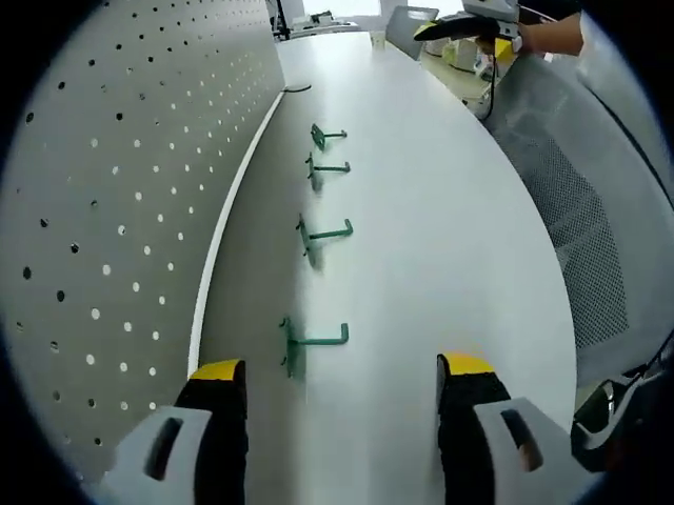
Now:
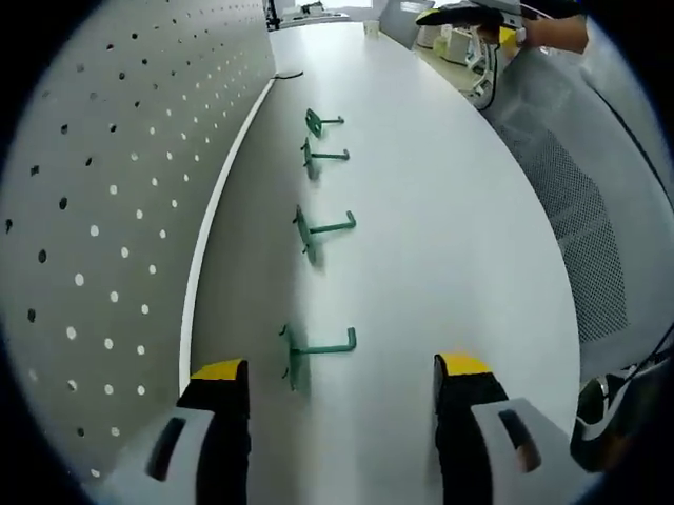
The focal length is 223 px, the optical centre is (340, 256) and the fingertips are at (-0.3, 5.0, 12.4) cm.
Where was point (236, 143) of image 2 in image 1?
[247, 156]
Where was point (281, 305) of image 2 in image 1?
[283, 302]
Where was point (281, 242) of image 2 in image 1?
[285, 247]
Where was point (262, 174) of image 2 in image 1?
[271, 185]
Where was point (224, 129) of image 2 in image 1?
[236, 143]
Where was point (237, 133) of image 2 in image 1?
[248, 146]
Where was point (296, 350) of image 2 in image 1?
[294, 341]
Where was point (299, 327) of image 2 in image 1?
[298, 321]
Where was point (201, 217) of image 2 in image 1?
[215, 223]
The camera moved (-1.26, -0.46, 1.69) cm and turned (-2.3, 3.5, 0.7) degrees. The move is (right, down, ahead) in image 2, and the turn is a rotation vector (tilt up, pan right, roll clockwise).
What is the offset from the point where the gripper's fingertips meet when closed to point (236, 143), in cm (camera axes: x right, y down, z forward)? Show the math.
In image 1: (247, 156)
Lens distortion: too large to triangulate
Depth ≈ 21.8 cm
Right of the camera ≈ -12.2 cm
Down from the camera ≈ -13.4 cm
Offset = (right, down, depth) − fingertips = (-12.2, -13.4, 21.8) − (-0.3, 5.0, 12.4) = (-11.9, -18.4, 9.4) cm
Between the fingers? no
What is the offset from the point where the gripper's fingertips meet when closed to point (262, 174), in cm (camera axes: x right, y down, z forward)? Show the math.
In image 1: (271, 185)
Lens distortion: small
Without the rotation = (271, 185) rotated by (2.3, -3.5, -0.7) degrees = (254, 174)
Shift in x = 254 − 262 = -8 px, too small to triangulate
Depth ≈ 19.8 cm
Right of the camera ≈ -7.6 cm
Down from the camera ≈ -8.1 cm
Offset = (right, down, depth) − fingertips = (-7.6, -8.1, 19.8) − (-0.3, 5.0, 12.4) = (-7.3, -13.1, 7.4) cm
Between the fingers? no
